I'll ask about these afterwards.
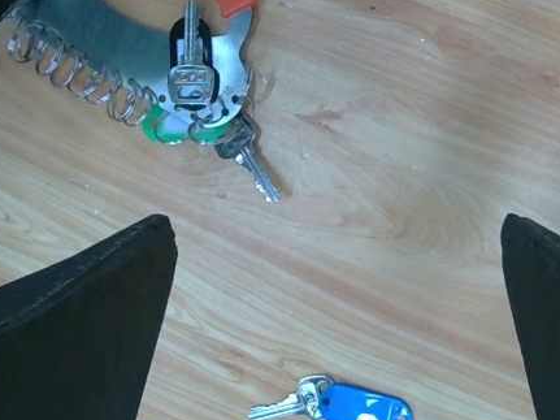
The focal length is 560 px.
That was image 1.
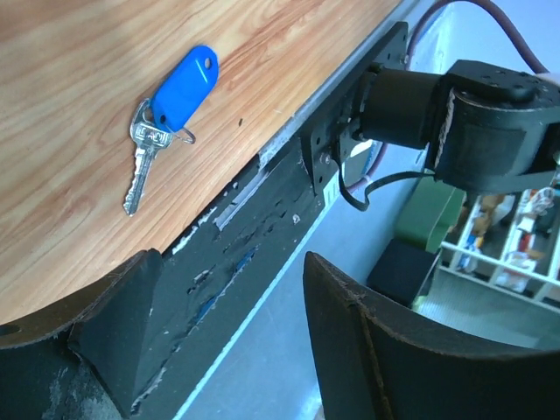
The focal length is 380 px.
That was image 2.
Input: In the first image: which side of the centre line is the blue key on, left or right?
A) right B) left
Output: A
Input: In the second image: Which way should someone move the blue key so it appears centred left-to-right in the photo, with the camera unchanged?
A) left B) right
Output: B
